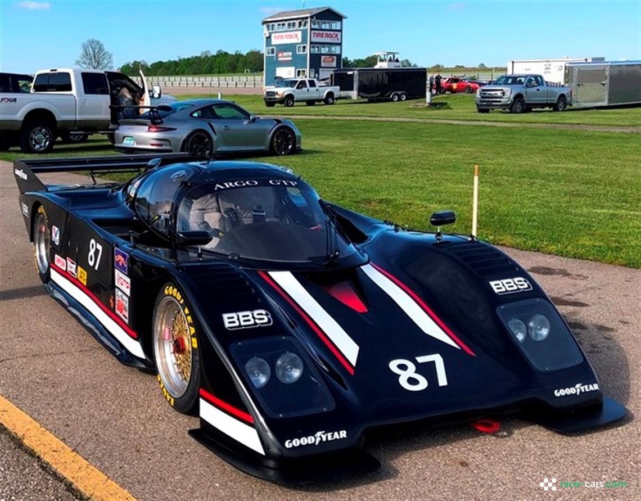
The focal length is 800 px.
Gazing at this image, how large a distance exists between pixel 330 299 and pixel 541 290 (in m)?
1.34

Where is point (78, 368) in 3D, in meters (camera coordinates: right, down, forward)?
(-1.61, 0.78, 5.33)

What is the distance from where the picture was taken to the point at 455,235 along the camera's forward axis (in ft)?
19.0

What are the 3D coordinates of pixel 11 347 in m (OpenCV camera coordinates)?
(-2.22, 0.70, 5.76)

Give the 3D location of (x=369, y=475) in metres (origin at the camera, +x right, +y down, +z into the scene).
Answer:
(0.23, 1.07, 3.83)

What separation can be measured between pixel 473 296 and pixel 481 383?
0.76m

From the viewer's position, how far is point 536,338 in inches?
184

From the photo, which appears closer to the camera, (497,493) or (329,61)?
(497,493)

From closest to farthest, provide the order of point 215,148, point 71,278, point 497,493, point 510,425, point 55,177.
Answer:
point 497,493 < point 510,425 < point 71,278 < point 55,177 < point 215,148

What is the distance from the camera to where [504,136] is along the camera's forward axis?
24156mm

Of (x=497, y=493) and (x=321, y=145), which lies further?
(x=321, y=145)

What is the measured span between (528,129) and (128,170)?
21066 mm

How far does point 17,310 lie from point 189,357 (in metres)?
2.91

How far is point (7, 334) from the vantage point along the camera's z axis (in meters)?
6.07

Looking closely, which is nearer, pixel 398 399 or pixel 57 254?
pixel 398 399

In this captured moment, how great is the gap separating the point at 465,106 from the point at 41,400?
45.2 m

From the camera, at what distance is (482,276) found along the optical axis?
500 cm

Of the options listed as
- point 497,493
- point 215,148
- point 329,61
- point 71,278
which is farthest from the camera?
point 329,61

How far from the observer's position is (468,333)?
15.3ft

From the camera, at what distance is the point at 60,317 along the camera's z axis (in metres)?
6.52

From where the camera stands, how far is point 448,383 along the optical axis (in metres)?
4.21

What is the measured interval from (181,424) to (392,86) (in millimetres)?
55786

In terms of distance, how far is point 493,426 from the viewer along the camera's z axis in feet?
14.3
